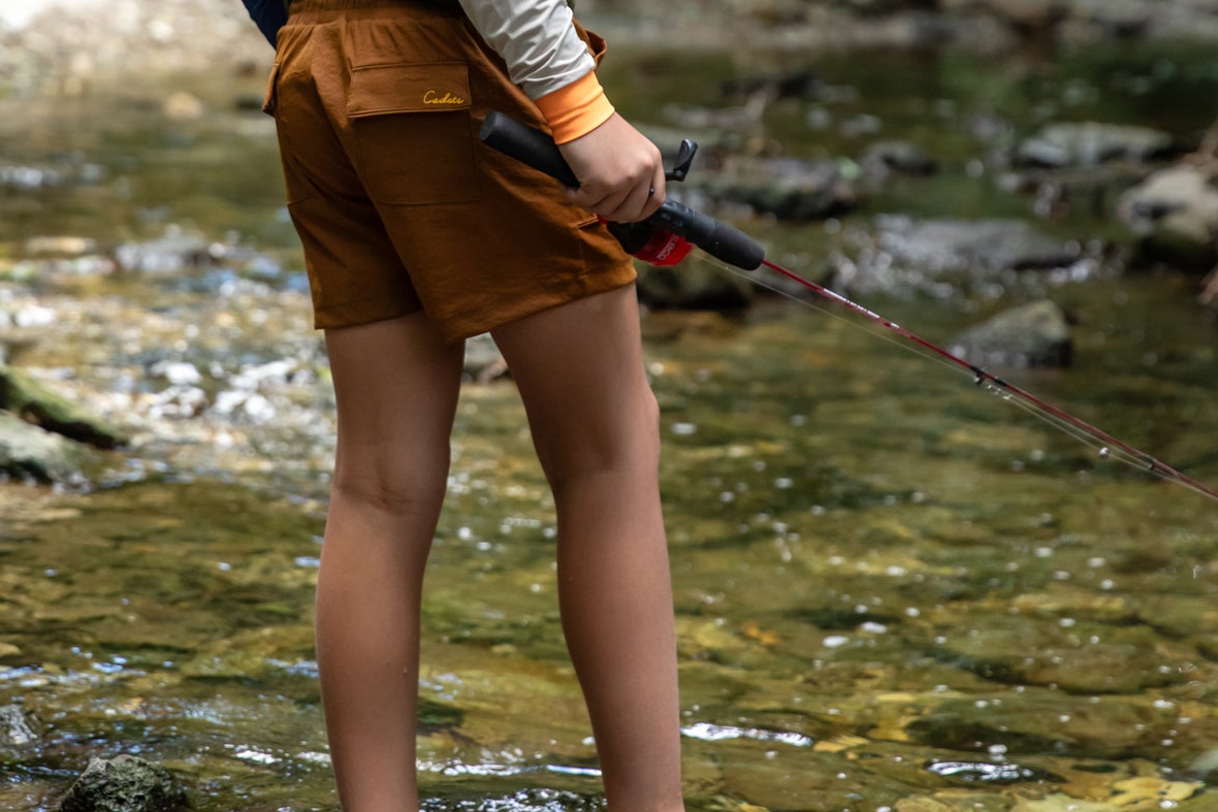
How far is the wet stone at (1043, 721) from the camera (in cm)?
325.2
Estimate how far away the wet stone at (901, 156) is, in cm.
814.8
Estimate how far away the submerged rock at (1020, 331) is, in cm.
539.8
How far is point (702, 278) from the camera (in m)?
6.03
